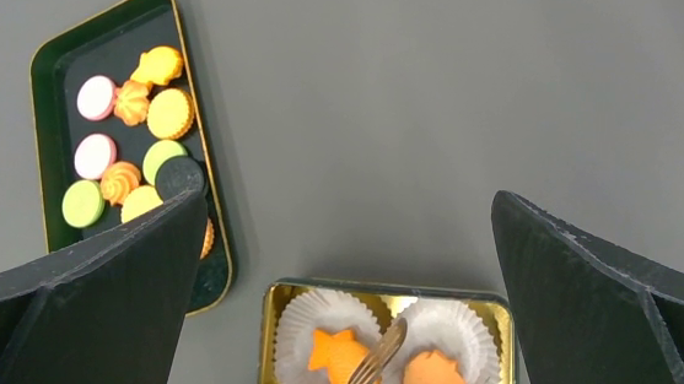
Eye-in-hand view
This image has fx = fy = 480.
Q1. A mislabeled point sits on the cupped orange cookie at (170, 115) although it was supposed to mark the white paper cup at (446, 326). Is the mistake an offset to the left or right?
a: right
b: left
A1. b

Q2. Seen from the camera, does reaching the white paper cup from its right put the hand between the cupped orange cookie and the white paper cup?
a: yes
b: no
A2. b

